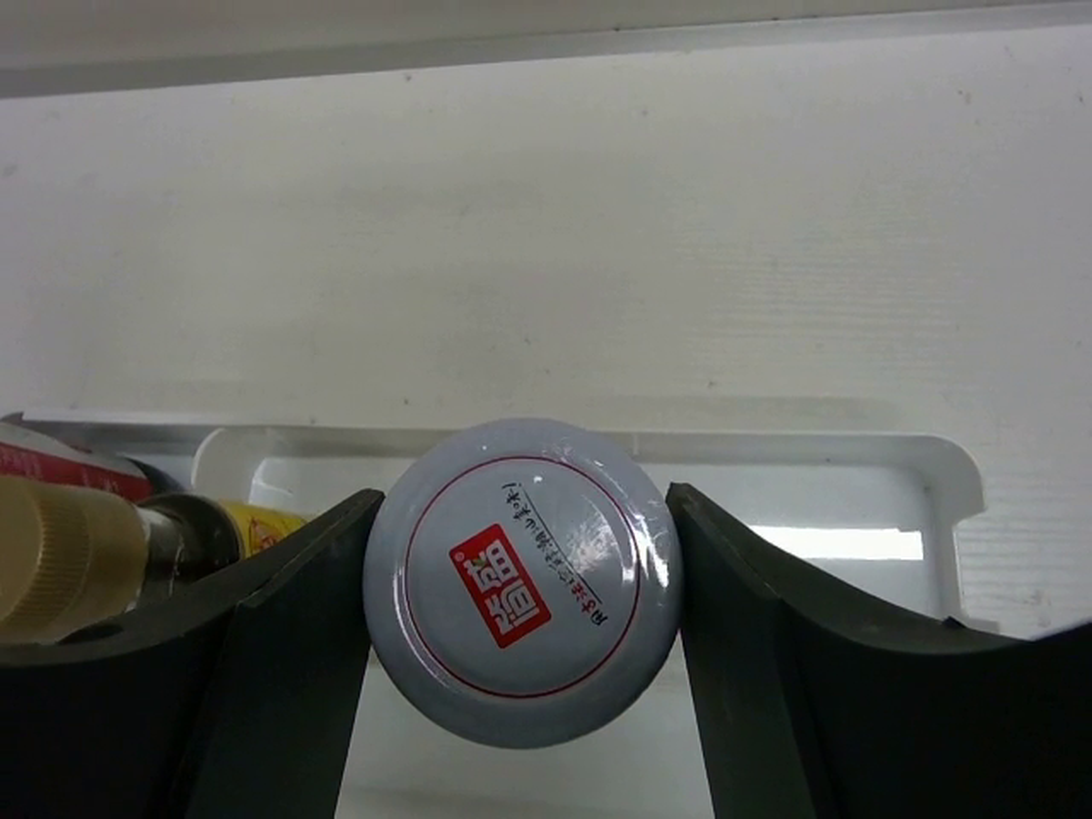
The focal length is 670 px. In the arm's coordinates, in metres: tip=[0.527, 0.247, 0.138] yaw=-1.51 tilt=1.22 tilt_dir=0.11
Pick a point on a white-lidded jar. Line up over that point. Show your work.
White-lidded jar: pixel (524, 572)
Going straight down, the gripper lands at: (526, 502)
Error right in the picture ≈ 0.005 m
Error up in the picture ≈ -0.018 m
Picture right, in the arm's axes = (cos(yaw), sin(yaw)) = (cos(-1.51), sin(-1.51)) = (0.061, -0.998)
Picture up, in the arm's axes = (-sin(yaw), cos(yaw)) = (0.998, 0.061)
Move = error right · picture right + error up · picture up = 0.005 · (0.061, -0.998) + (-0.018) · (0.998, 0.061) = (-0.018, -0.006) m
Target = tip + move = (0.527, 0.247) + (-0.018, -0.006) = (0.509, 0.241) m
Distance to move = √((-0.018)² + (-0.006)²) = 0.019 m
Lined up already (within 0.02 m)? 0.019 < 0.02, so yes
